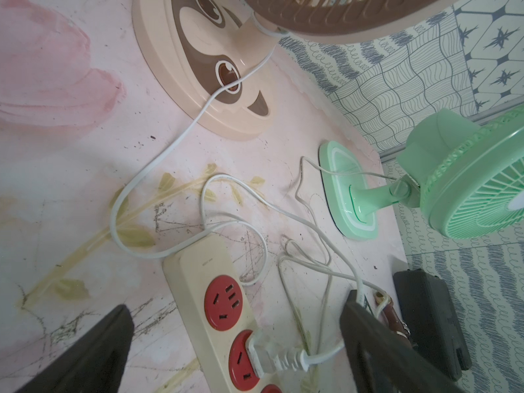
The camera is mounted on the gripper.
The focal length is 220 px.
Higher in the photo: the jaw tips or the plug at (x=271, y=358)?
In the photo, the jaw tips appear higher than the plug at (x=271, y=358).
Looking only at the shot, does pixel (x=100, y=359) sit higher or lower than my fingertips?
Pixel (x=100, y=359) is lower in the shot.
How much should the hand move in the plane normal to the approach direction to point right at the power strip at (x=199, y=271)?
Move 2.9 cm to the left and 3.9 cm down.
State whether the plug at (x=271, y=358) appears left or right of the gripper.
Hmm, right.
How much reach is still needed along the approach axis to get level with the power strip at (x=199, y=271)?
About 6.2 cm.
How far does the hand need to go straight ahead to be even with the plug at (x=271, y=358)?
Close to 2.8 cm.
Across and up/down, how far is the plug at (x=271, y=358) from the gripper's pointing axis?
In gripper coordinates, pointing the fingers straight at the plug at (x=271, y=358) calls for a shift of 2.4 cm to the right and 8.3 cm down.
